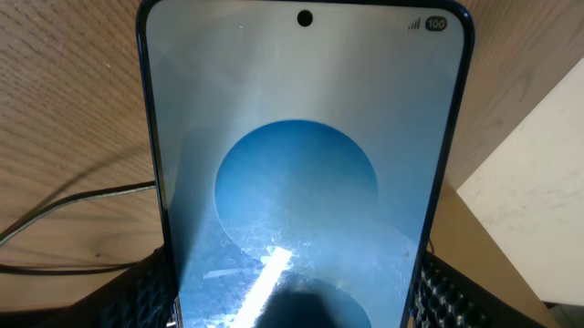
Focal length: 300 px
Question: quick check: point (513,222) or point (171,25) closer to cam?
Answer: point (171,25)

Question: How much distance separates the camera from point (213,88), in inches?
Answer: approx. 2.8 in

Question: farther from camera: point (161,80) or point (97,18)?
Answer: point (97,18)

Question: what is distance of point (436,260) to the camera
I need it in inches.
Answer: approx. 3.3 in

Question: What depth does the camera see point (201,297) at, in inches?
Answer: approx. 3.6 in

